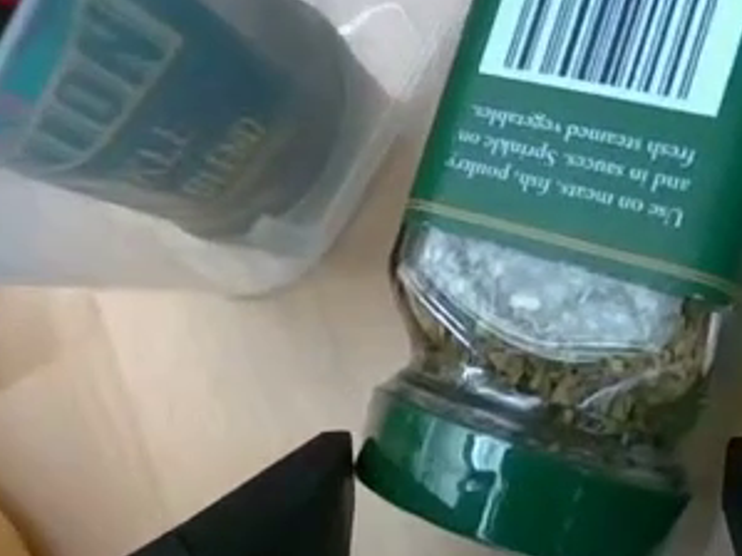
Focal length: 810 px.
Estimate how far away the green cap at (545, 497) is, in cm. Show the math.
Real size ≈ 3.8 cm
Opposite edges: (364, 446), (669, 533)
Size in the image = √((669 − 364)² + (533 − 446)²) = 317 px
Distance from the camera = focal length × real size / size in the image = 810 × 3.8 / 317 = 9.7 cm
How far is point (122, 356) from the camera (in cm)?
15.9
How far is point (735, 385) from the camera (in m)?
0.121
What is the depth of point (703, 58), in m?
0.086
